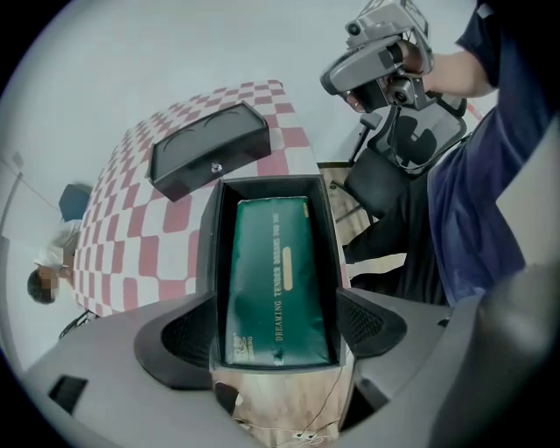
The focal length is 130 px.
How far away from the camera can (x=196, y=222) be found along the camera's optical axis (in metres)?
0.228

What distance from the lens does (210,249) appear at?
115mm

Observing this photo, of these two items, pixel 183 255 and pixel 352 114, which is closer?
pixel 183 255

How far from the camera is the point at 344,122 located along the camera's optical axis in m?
0.750

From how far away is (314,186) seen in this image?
0.153m

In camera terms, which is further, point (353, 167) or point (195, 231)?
point (353, 167)

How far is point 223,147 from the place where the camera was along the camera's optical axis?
0.209m

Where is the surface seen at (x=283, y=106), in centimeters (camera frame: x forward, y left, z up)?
(36.5, -1.2, 40.7)

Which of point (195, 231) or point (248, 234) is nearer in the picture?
point (248, 234)

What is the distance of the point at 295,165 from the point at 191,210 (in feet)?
0.770

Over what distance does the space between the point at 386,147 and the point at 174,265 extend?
1177 millimetres

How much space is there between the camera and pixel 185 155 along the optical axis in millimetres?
200

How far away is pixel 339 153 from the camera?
1021 millimetres

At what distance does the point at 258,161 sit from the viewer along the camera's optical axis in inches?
10.78

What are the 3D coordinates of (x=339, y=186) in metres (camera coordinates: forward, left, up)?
(1.021, -0.502, 0.313)

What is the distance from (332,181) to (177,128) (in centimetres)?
107.6

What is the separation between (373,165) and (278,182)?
2.558 ft
